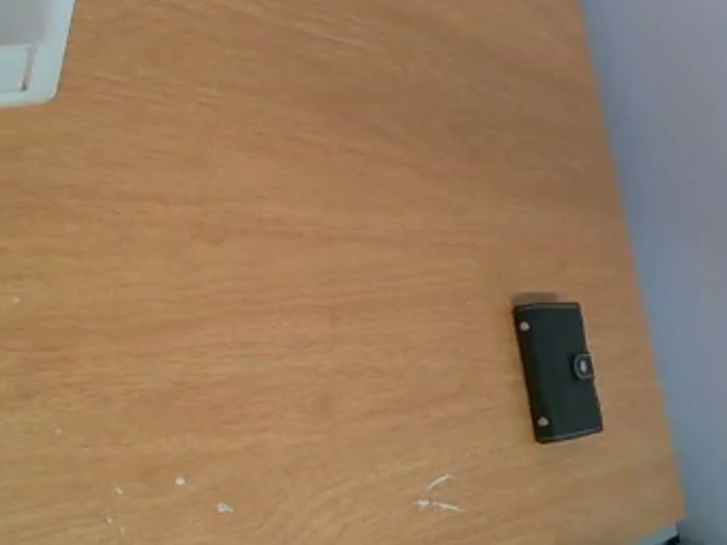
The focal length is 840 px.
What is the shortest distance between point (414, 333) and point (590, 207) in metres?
0.321

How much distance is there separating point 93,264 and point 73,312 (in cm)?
2.6

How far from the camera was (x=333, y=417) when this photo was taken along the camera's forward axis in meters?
0.497

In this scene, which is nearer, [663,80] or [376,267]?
[376,267]

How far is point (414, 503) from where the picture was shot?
53.5cm

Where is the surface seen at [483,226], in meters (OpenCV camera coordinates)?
(0.093, -0.037, 0.659)

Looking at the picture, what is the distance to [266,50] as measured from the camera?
52.0 centimetres

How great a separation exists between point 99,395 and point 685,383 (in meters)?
0.644

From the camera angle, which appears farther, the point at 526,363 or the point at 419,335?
the point at 526,363

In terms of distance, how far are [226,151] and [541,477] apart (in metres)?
0.351

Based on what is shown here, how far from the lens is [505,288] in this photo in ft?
2.176

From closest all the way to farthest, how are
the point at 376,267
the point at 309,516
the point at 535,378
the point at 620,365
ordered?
the point at 309,516 < the point at 376,267 < the point at 535,378 < the point at 620,365

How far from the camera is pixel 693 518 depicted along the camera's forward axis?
85.1cm

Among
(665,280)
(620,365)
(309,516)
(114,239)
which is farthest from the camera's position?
(665,280)

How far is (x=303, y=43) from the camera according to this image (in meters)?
0.546

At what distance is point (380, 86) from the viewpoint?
59.9cm

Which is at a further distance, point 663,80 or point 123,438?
point 663,80

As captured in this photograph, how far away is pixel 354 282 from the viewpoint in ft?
1.755

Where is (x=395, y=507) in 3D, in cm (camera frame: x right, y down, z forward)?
(1.9, 14.2, 52.1)

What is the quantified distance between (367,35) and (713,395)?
1.659ft

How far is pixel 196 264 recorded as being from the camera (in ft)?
1.455

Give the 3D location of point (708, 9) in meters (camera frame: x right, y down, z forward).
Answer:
(0.352, -0.268, 0.847)

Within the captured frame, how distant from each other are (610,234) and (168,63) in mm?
514
